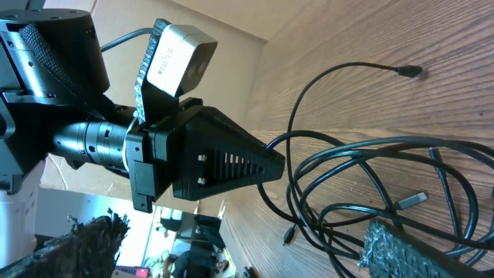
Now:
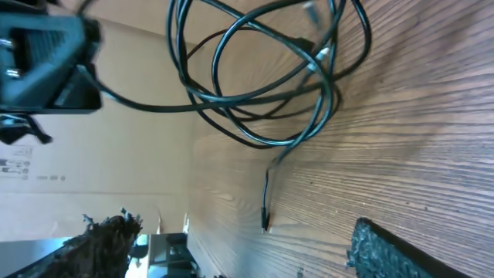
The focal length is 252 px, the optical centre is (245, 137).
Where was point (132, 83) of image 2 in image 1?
hidden
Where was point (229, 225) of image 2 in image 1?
[268, 222]
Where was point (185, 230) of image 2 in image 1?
[220, 216]
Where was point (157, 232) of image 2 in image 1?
[195, 212]
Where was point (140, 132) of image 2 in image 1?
hidden
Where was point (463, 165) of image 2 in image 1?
out of view
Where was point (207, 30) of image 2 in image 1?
[275, 26]
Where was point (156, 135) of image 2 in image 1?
hidden
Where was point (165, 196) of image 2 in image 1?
hidden
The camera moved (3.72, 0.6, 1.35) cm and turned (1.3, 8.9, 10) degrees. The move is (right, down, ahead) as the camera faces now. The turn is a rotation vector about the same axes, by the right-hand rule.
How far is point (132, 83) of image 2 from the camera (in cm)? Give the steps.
In image 1: hidden, so can't triangulate
Depth ≈ 96.4 cm
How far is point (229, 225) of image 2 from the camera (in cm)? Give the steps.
In image 1: (268, 222)
Lens distortion: small
With the camera's turn undone = (268, 222) rotated by (-1.3, -8.9, -10) degrees = (244, 226)
Disparity in x = 244 − 229 = 15 px
Pixels from centre = 244 − 245 = -1 px
Depth = (focal length × move right − pixels from centre × move ahead) / disparity = (252 × 3.72 − (-1) × 1.35) / 15 = (937.44 − (-1.35)) / 15 = 938.79 / 15 = 62.6 cm
